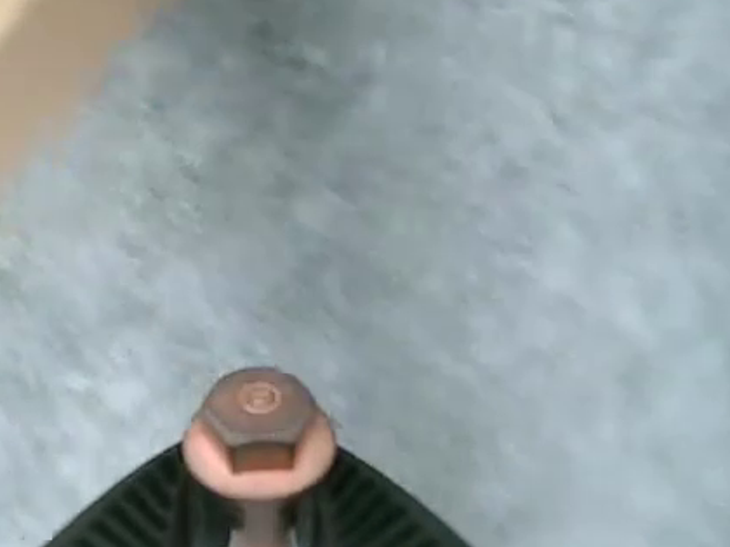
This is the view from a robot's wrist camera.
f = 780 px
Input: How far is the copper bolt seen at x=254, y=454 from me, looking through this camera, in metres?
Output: ~0.110 metres
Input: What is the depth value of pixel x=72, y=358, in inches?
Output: ~9.3 inches
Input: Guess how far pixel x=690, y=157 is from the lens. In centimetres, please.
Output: ~23.8 centimetres
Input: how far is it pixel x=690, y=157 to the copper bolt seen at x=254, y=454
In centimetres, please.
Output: ~17.9 centimetres
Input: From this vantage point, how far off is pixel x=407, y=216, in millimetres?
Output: ~236 millimetres
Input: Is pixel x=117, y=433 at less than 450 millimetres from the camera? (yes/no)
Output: Yes
